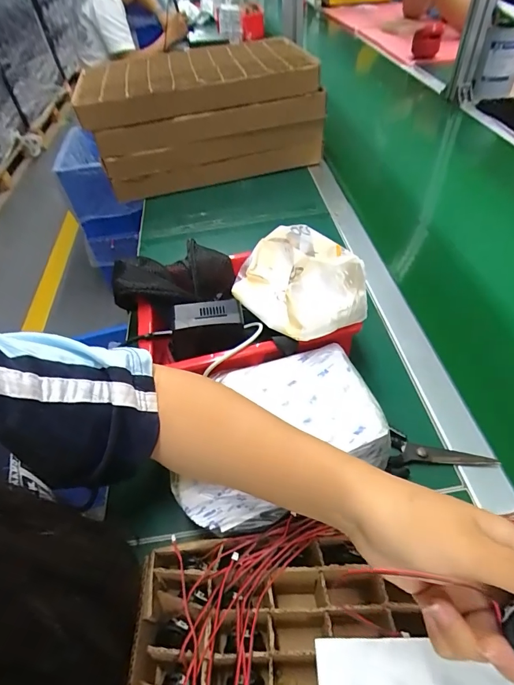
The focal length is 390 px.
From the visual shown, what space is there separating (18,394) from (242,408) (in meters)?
0.15

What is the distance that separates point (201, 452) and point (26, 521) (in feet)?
0.40

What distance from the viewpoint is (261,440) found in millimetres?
278

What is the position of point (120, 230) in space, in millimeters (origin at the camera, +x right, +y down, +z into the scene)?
(-548, -451, 1560)

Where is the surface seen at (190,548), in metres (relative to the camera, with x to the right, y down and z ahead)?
(-0.055, 0.169, 0.317)

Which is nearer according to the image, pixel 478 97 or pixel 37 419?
pixel 37 419

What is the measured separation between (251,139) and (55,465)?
736 millimetres

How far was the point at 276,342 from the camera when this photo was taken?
16.06 inches

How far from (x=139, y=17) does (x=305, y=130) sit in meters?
1.74

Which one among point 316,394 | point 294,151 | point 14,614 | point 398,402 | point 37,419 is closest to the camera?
point 14,614

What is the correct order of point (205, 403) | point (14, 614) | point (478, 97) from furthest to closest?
point (478, 97), point (205, 403), point (14, 614)

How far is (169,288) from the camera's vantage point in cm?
46.2

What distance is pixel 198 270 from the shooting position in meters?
0.51

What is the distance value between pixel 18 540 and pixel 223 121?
0.76 m

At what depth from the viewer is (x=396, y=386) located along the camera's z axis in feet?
1.47

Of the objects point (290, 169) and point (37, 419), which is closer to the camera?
point (37, 419)

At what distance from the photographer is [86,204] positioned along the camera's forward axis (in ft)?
5.07

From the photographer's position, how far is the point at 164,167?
0.75 metres

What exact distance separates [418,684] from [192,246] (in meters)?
0.47

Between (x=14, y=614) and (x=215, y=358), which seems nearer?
(x=14, y=614)

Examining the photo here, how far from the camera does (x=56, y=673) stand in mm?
197

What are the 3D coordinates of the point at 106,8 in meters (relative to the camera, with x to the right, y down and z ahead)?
(-0.583, -1.294, 1.498)

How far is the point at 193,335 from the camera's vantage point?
418 mm
